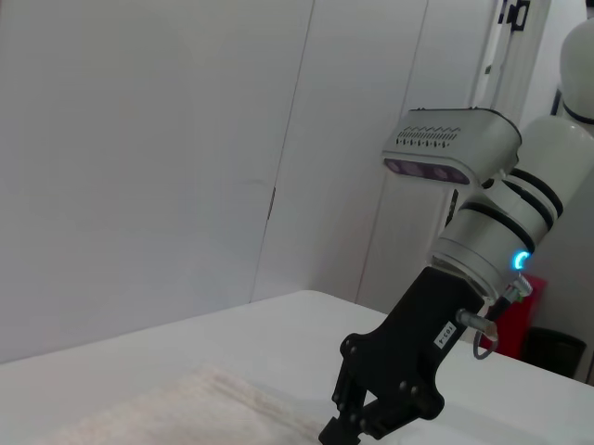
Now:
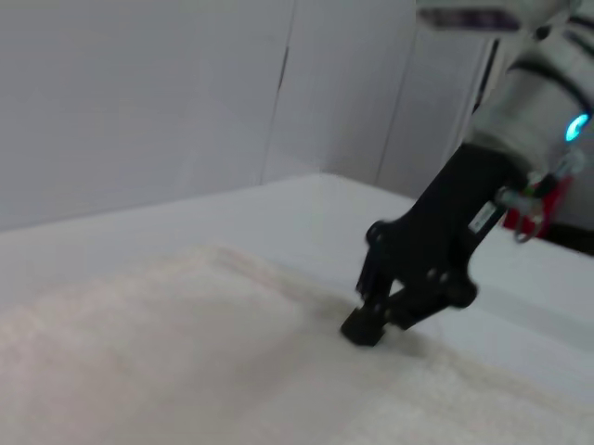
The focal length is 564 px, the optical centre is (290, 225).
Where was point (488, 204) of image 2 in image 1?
[450, 323]
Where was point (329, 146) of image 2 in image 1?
[312, 265]
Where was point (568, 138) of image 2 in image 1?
[514, 269]
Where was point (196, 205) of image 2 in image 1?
[188, 324]
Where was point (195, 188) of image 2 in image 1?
[188, 308]
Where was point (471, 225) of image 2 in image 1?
[435, 342]
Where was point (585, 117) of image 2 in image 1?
[523, 249]
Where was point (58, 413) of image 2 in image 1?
out of view
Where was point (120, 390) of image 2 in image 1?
out of view
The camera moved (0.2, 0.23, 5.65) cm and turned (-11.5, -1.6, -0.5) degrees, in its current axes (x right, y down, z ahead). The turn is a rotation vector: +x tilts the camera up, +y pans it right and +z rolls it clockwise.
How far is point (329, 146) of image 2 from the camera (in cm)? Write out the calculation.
Match in image 1: (312, 265)
Lens distortion: small
With the camera's turn undone = (312, 265) rotated by (11.5, 1.6, 0.5) degrees = (328, 152)
Shift in y = 152 - 146 = 6 px, too small to triangulate
Depth: about 84.0 cm
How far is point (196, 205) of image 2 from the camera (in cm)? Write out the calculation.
Match in image 1: (188, 324)
Lens distortion: small
With the camera's turn undone = (188, 324) rotated by (11.5, 1.6, 0.5) degrees = (205, 209)
Shift in x = 205 - 196 = 9 px, too small to triangulate
Depth: about 61.2 cm
